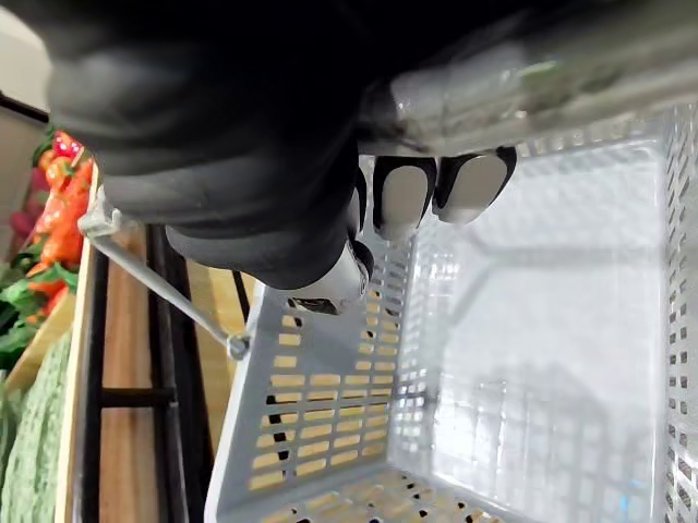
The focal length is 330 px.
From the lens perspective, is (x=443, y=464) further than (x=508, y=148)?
Yes

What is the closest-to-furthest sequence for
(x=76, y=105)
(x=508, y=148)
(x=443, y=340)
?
(x=76, y=105) < (x=508, y=148) < (x=443, y=340)

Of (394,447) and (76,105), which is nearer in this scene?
(76,105)

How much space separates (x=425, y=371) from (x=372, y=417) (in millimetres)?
71

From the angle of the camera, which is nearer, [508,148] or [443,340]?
[508,148]

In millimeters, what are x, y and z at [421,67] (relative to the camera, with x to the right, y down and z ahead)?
(15, -39, 62)

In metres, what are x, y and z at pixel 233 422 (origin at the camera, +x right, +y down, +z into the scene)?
(-0.071, 0.100, 0.220)

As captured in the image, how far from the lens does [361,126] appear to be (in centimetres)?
7.1

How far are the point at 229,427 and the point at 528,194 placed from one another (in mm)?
321

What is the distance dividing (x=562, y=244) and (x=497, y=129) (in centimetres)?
27.9

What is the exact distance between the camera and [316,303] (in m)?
0.108

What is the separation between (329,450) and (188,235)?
260 millimetres

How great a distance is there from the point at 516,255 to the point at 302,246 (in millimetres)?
293

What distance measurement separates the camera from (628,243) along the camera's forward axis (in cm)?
25.8

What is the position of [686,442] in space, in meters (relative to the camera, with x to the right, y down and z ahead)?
(0.193, 0.095, 0.176)

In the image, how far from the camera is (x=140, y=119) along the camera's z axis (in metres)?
0.046

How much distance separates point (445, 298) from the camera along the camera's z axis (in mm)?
338

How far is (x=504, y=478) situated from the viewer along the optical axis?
0.885 ft

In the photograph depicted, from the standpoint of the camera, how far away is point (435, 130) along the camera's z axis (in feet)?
0.217

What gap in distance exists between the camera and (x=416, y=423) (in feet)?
1.064

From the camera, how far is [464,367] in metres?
0.311

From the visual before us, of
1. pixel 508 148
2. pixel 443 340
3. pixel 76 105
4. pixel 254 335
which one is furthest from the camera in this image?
pixel 443 340

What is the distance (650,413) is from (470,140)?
278mm
